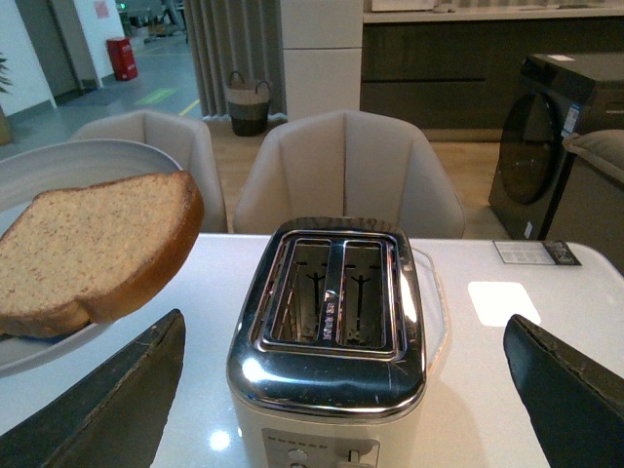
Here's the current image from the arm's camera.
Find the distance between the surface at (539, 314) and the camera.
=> 0.583 metres.
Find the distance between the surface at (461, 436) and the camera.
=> 0.427 metres.
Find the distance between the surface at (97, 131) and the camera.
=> 0.939 metres.
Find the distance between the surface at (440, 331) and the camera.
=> 0.547 metres.
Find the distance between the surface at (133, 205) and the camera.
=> 0.243 metres.
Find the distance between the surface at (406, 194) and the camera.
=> 0.878 metres.
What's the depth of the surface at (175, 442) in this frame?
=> 0.428 metres.
